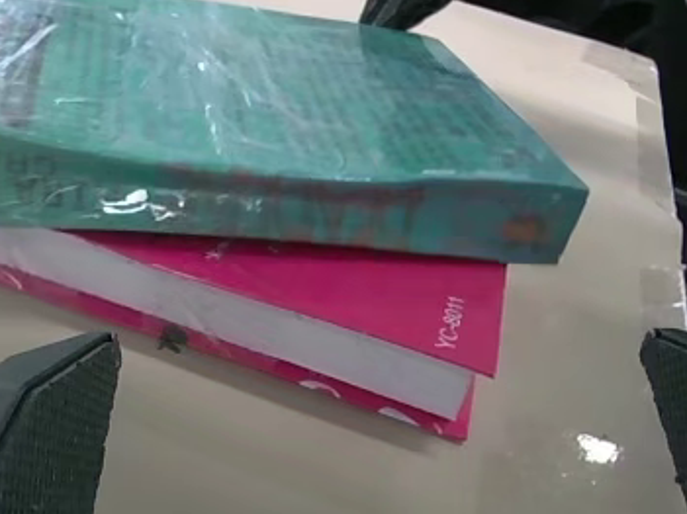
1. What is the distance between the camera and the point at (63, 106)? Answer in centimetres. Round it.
23 centimeters
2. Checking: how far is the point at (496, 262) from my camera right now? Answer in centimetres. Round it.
27 centimeters
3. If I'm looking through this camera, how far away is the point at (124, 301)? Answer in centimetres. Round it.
24 centimeters
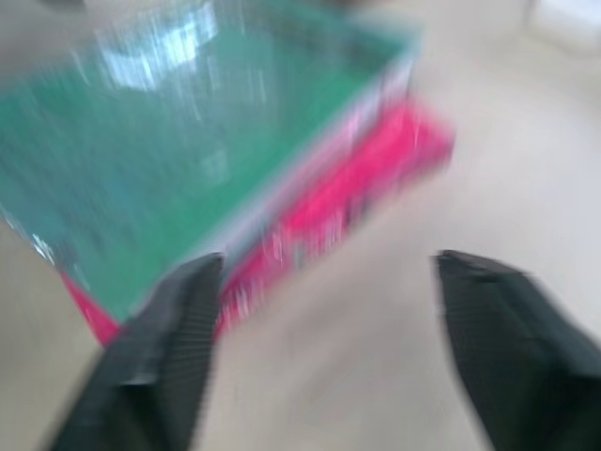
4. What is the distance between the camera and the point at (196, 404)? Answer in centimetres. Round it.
7 centimeters
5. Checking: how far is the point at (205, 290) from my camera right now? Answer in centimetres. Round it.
8 centimeters
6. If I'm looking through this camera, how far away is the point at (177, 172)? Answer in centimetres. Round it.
21 centimeters
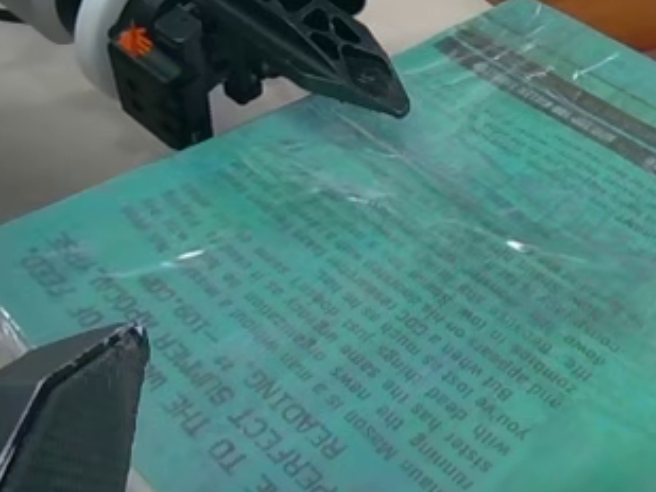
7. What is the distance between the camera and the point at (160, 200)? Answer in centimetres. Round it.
23 centimeters
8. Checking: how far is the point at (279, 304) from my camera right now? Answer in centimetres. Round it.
21 centimeters
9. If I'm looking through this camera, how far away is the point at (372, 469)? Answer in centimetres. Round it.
17 centimeters
